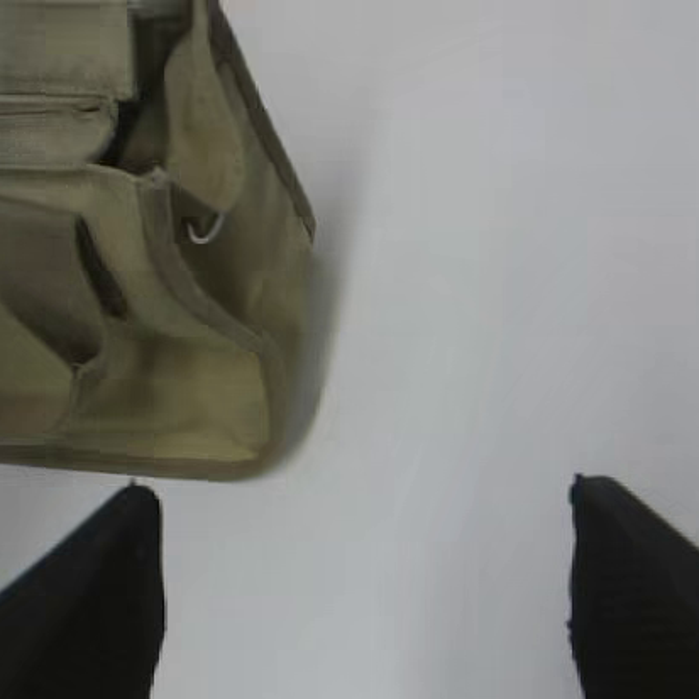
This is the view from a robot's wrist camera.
How far are the tips of the gripper jaws from the bag at pixel (71, 220)?
=> About 23.4 centimetres.
